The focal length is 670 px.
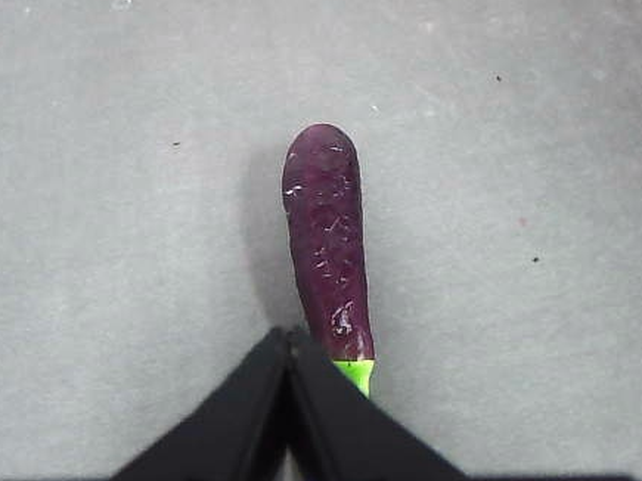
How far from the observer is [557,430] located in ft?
1.08

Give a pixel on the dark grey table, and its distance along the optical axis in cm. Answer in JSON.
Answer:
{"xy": [22, 154], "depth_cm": 43.0}

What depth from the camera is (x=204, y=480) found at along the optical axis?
0.07 metres

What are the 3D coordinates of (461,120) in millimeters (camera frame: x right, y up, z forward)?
(88, 76, 424)

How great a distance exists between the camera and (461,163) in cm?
40.8

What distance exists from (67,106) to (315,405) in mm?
408

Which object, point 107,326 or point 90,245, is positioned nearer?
point 107,326

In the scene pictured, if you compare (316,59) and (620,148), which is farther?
(316,59)

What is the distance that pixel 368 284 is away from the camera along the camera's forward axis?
0.37 metres

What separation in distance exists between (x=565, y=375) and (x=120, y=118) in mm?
311

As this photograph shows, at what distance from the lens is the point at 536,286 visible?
0.37m

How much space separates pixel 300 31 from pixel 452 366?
259mm

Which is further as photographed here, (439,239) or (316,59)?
(316,59)

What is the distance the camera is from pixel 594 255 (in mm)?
374

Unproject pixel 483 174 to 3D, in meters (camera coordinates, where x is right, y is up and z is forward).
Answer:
(0.096, 0.039, 0.403)

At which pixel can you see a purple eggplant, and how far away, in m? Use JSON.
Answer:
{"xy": [328, 235], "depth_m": 0.339}

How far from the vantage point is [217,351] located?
0.36 meters

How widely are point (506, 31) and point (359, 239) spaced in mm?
210

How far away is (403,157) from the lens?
412 mm
